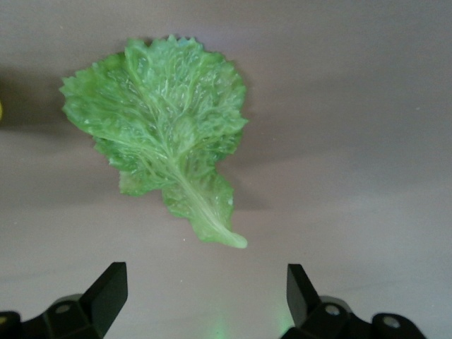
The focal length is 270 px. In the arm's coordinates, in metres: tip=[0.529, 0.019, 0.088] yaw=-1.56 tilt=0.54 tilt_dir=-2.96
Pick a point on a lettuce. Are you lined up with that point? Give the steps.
Lettuce: at (159, 105)
Where the gripper would land: (204, 197)
Offset right in the picture ≈ -0.024 m
Offset up in the picture ≈ 0.073 m
Picture right, in the arm's axes = (cos(yaw), sin(yaw)) = (cos(-1.56), sin(-1.56)) = (0.011, -1.000)
Picture up, in the arm's axes = (-sin(yaw), cos(yaw)) = (1.000, 0.011)
Move = offset right × picture right + offset up × picture up = -0.024 × (0.011, -1.000) + 0.073 × (1.000, 0.011) = (0.073, 0.025) m
Target = tip + move = (0.529, 0.019) + (0.073, 0.025) = (0.602, 0.044) m
Length of the move = √(0.073² + 0.025²) = 0.077 m
Lined up (within 0.02 m)? 0.077 ≥ 0.02, so no
